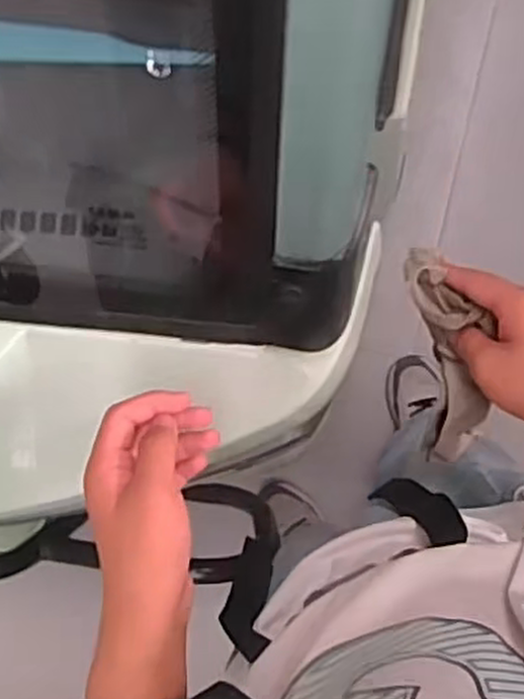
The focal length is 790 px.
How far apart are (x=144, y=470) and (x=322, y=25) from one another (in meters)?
0.236

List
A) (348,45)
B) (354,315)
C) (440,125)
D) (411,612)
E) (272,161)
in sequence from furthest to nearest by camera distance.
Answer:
(440,125) → (354,315) → (411,612) → (272,161) → (348,45)

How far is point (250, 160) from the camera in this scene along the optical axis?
0.408 m

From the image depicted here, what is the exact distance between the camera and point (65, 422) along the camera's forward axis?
56.3cm

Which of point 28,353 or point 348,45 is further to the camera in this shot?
point 28,353

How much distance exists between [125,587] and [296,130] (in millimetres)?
248

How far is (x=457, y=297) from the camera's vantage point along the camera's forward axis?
530 mm

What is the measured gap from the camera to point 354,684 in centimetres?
40.1

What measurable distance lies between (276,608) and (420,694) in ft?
0.637

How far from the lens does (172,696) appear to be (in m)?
0.421

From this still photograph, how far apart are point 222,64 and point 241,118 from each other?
0.091 ft

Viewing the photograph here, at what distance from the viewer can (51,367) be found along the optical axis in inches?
21.64

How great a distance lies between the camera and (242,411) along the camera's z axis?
0.528 metres

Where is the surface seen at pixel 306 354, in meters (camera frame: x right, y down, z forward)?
(0.028, 0.004, 0.513)

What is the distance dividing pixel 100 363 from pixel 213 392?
81 mm

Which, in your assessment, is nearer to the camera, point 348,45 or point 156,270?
point 348,45

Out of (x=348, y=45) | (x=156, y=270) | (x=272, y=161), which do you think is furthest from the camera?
(x=156, y=270)

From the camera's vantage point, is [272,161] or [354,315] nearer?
[272,161]

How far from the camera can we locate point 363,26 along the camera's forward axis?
1.151 ft

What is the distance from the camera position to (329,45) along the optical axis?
0.354 m

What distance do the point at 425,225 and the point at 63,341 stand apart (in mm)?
1006

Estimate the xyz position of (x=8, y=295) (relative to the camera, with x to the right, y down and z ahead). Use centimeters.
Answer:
(-18.9, -3.8, 60.9)

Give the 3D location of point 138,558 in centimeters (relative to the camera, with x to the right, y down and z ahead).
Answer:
(-6.8, 11.4, 42.1)
